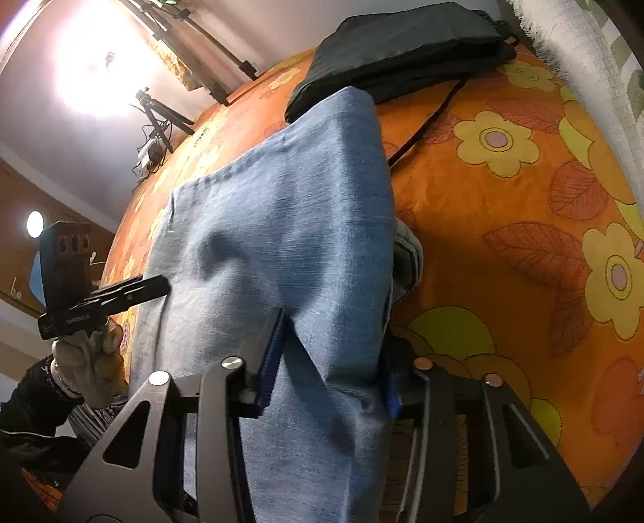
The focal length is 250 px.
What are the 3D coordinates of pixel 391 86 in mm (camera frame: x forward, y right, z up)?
(183, 61, 153)

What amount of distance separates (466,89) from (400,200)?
5.40 inches

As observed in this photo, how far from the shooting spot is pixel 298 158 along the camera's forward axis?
0.115 metres

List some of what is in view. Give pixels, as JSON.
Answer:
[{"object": "thin black cord", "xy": [430, 122]}]

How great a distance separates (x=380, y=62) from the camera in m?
0.160

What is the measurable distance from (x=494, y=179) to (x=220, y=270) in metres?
0.180

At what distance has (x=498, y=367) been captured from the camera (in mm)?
89

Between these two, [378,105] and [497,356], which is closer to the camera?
[497,356]

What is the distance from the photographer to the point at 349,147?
91 millimetres

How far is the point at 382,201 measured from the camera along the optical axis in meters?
0.084

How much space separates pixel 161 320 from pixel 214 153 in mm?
279

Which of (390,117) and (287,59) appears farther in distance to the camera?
(287,59)

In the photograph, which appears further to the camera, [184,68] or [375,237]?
[184,68]

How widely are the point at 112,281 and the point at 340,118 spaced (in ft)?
2.178

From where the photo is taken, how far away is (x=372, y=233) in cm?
8.1

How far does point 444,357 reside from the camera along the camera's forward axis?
105mm

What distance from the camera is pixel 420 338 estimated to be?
4.53 inches

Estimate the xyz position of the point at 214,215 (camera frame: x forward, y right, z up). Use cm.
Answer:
(16.0, -7.6, 2.8)
